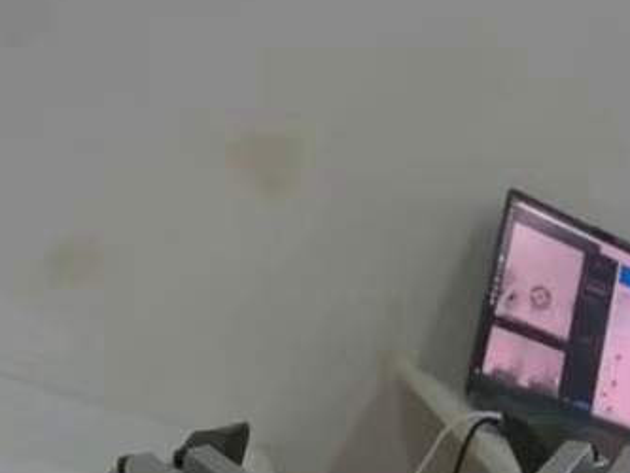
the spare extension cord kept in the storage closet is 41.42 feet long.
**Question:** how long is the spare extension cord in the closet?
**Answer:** 41.42 feet

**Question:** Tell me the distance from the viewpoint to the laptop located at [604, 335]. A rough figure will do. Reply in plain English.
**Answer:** Its depth is about 30 inches.

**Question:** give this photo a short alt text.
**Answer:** a tilted, blurry shot of a lit screen beside a plain grey surface, with gripper parts at the bottom.

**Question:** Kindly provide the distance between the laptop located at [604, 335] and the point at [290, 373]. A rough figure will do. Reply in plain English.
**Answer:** Best guess: 16 inches.

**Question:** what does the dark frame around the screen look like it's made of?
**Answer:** it looks like dark plastic.

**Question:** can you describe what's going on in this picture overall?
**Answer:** it's a blurry, tilted view of a plain greyish surface with a couple of faint brownish patches on it. a screen with pinkish images is lit up on the right, with a white cable and a dark cable near it. parts of a gripper poke in along the bottom edge.

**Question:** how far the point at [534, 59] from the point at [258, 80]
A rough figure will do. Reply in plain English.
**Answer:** About 14 inches, straight-line.

